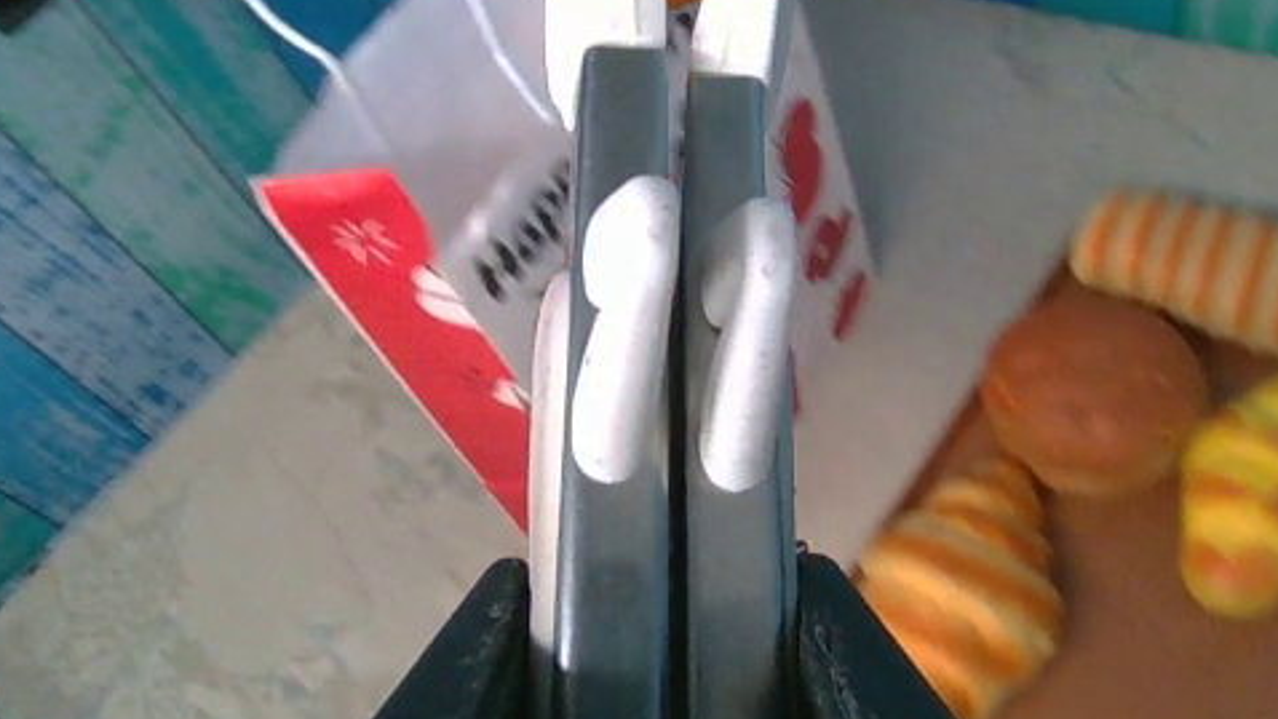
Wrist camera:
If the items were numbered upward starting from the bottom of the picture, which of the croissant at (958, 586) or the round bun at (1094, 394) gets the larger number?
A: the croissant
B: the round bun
B
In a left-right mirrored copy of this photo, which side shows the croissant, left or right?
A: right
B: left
B
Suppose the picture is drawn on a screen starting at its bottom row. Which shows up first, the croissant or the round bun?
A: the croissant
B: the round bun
A
